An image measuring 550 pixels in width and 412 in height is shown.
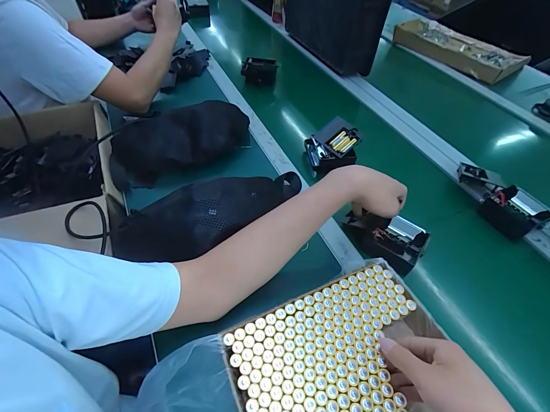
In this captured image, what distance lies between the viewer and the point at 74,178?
0.590 m

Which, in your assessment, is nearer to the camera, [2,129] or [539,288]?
[539,288]

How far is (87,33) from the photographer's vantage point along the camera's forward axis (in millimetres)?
965

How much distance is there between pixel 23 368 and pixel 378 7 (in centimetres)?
97.4

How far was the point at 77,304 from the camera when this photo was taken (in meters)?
0.249

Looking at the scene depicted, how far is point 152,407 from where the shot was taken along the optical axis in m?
0.329

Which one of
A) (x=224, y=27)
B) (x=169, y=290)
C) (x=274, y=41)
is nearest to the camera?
(x=169, y=290)

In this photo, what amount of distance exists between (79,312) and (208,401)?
0.165 meters

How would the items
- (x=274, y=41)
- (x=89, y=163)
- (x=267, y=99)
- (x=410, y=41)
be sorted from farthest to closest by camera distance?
(x=274, y=41), (x=410, y=41), (x=267, y=99), (x=89, y=163)

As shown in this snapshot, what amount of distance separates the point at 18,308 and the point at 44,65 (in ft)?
2.046

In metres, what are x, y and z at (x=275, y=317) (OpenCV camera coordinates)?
(0.000, 0.141, 0.362)

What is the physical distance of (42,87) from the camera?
2.157ft

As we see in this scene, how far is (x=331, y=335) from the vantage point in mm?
351

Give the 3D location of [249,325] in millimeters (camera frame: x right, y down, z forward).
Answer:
(-31, 148, 353)

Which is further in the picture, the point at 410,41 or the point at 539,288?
the point at 410,41

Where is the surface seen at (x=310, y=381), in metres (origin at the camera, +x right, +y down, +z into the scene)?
(0.040, 0.196, 0.318)

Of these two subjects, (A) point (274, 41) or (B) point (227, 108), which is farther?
(A) point (274, 41)

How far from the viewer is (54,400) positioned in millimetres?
225

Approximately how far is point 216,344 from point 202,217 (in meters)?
0.174

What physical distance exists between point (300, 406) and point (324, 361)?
5.2 cm

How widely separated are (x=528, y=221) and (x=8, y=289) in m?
0.734

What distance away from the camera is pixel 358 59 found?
2.905ft

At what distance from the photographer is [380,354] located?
338 millimetres
